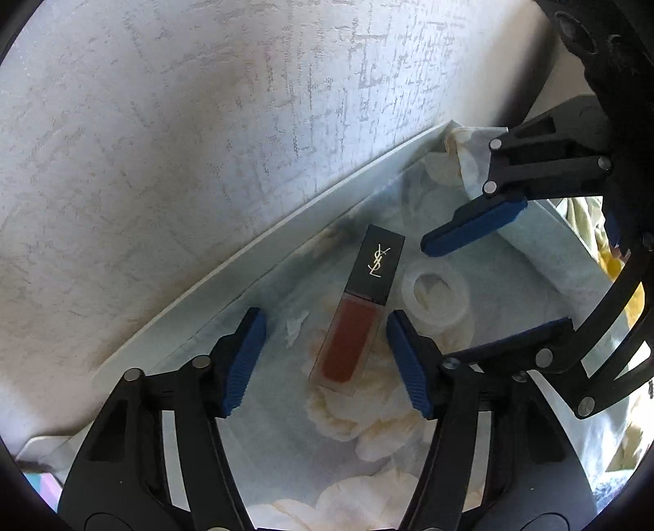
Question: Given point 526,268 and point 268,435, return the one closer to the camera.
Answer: point 268,435

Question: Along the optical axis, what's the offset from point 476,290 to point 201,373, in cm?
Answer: -8.2

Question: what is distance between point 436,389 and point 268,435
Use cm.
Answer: 10.2

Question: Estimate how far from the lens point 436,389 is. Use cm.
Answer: 6.9

